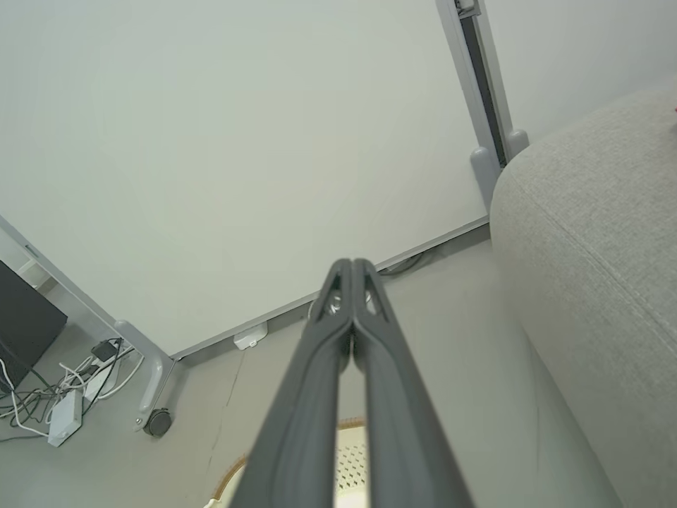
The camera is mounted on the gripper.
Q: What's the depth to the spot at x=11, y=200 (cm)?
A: Depth: 72.0 cm.
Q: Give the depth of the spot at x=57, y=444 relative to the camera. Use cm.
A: 106.1 cm, roughly.
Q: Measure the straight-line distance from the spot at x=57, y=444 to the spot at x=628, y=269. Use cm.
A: About 147.1 cm apart.
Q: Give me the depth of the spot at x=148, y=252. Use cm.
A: Maybe 80.0 cm.
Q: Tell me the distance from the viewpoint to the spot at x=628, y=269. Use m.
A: Close to 0.225 m.
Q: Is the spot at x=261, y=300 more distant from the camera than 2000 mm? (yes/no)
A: no
